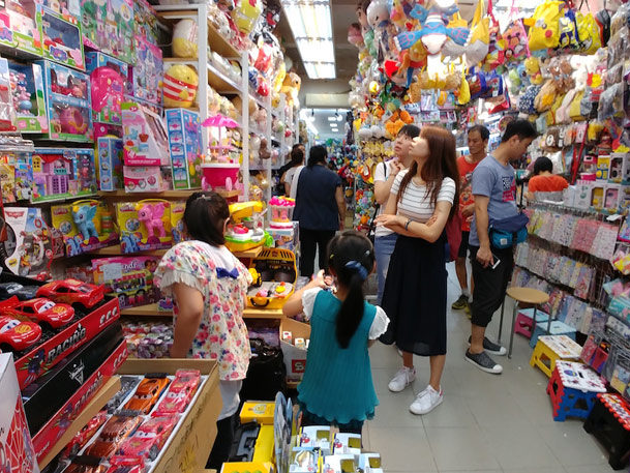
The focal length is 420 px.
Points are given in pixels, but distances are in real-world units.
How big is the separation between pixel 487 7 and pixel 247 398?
13.5ft

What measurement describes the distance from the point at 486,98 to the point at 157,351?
15.9ft

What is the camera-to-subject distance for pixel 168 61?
3.06 meters

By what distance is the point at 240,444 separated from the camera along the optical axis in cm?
183

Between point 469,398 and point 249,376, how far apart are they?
4.95 feet

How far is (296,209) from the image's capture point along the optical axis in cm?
477

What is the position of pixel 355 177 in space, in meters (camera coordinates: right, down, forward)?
(0.99, -1.43, 10.12)

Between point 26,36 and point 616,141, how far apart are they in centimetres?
385

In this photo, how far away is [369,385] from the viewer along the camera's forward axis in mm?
1767

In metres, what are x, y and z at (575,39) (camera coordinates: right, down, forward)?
(2.09, -1.58, 3.24)

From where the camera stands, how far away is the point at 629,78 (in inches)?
102

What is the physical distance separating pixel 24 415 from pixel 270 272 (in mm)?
2403

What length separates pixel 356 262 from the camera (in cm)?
157

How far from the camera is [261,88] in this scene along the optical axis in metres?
5.15

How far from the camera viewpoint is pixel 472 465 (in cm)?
221

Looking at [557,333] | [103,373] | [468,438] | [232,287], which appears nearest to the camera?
[103,373]

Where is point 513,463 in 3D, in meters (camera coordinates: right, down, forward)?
(1.08, 1.23, 2.22)

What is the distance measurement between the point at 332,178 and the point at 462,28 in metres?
1.89

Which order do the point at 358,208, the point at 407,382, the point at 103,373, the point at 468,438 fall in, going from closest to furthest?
the point at 103,373 < the point at 468,438 < the point at 407,382 < the point at 358,208

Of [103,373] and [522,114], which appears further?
[522,114]

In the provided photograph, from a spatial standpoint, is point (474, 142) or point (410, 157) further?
point (474, 142)

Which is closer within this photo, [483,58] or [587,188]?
[587,188]

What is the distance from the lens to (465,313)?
4.42m
